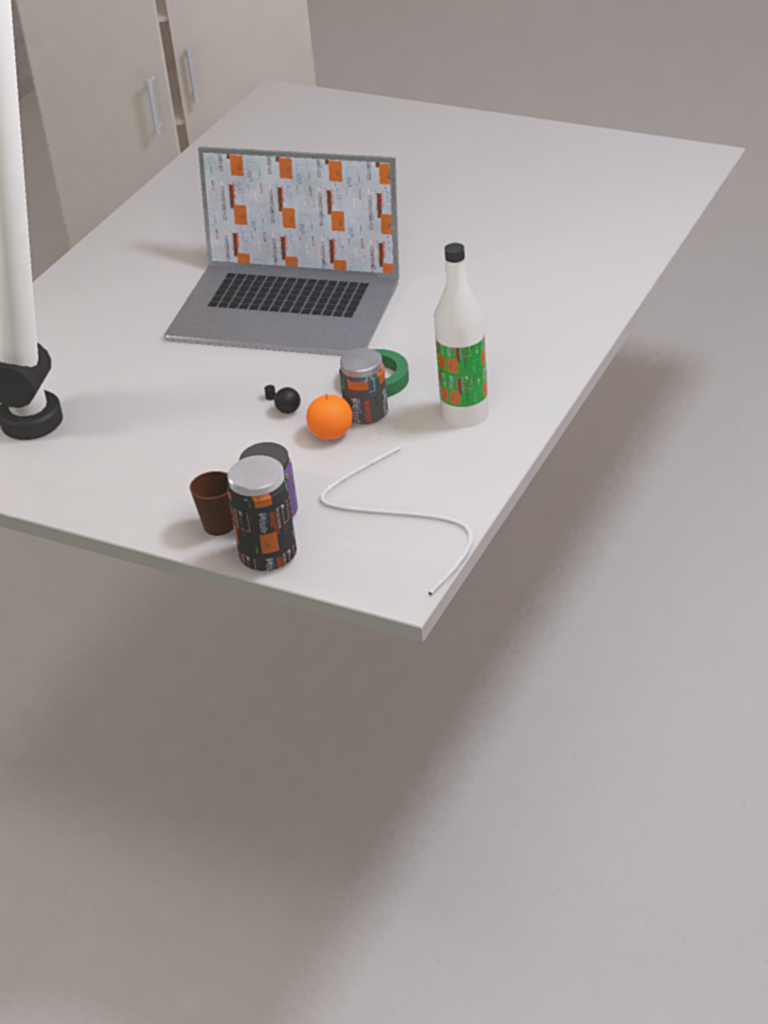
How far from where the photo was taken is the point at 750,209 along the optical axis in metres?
4.653

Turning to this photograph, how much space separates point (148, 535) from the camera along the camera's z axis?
264.8 centimetres

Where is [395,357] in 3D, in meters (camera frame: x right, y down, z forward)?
(0.019, -0.252, 2.922)

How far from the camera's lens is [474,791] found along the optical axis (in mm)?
3150

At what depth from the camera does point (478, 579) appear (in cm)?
359.4

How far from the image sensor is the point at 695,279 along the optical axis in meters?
4.408

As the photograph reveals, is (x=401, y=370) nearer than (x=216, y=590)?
Yes

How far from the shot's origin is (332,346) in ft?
9.793

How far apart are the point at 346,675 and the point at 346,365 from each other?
0.834 metres

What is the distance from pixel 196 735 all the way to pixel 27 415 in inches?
30.02

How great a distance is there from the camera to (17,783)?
325.4cm

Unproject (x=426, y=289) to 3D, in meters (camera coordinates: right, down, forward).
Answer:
(0.074, -0.389, 3.125)

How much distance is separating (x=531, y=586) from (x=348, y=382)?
0.932 meters

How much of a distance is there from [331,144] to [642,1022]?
71.11 inches

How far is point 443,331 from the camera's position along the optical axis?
2.694 meters

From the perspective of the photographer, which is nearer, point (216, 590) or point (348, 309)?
point (348, 309)

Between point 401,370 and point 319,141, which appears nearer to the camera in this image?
point 401,370
